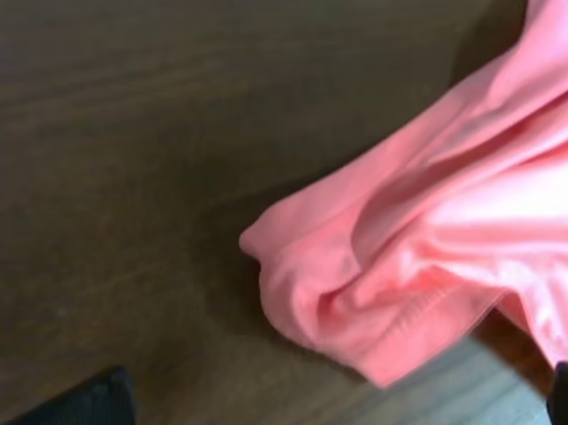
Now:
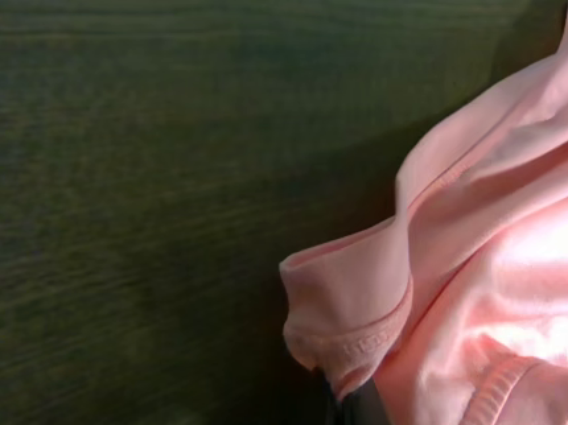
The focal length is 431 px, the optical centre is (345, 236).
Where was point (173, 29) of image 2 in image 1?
[202, 88]
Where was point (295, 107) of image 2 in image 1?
[291, 130]
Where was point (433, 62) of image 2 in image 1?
[401, 76]
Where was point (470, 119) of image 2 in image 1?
[428, 120]
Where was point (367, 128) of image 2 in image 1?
[347, 138]
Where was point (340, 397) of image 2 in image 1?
on the gripper
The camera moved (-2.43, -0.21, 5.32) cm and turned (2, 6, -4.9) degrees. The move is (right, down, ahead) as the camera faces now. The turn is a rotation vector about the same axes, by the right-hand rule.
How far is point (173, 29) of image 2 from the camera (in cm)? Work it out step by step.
In image 1: (202, 88)
Lens distortion: small
Corrected for the turn = (202, 88) rotated by (-2, -6, 4.9) degrees = (165, 85)
Parallax in y = 85 − 29 = 56 px
Pixels from centre = 85 − 236 = -151 px
Depth = (focal length × move down − pixels from centre × move ahead) ÷ parallax = (431 × (-0.21) − (-151) × 5.32) ÷ 56 = (-90.51 − (-803.32)) ÷ 56 = 712.81 ÷ 56 = 12.7 cm
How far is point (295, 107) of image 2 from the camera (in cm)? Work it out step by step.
In image 1: (291, 130)
Lens distortion: small
Corrected for the turn = (291, 130) rotated by (-2, -6, 4.9) degrees = (254, 138)
Parallax in x = 254 − 295 = -41 px
Pixels from centre = 254 − 345 = -91 px
Depth = (focal length × move right − pixels from centre × move ahead) ÷ parallax = (431 × (-2.43) − (-91) × 5.32) ÷ (-41) = (-1047.33 − (-484.12)) ÷ (-41) = -563.21 ÷ (-41) = 13.7 cm
